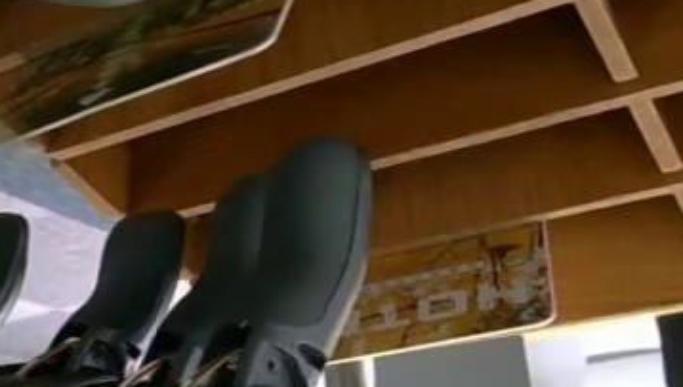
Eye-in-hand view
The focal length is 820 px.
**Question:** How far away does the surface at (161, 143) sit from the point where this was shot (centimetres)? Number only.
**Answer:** 20.9

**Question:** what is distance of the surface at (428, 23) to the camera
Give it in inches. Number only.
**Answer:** 6.9

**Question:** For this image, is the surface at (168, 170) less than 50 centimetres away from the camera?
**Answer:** Yep.

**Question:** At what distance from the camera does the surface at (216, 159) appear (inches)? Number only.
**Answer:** 8.0

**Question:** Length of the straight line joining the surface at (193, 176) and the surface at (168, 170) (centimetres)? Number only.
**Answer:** 0.7

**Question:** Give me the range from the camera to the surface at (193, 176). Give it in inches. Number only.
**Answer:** 8.0

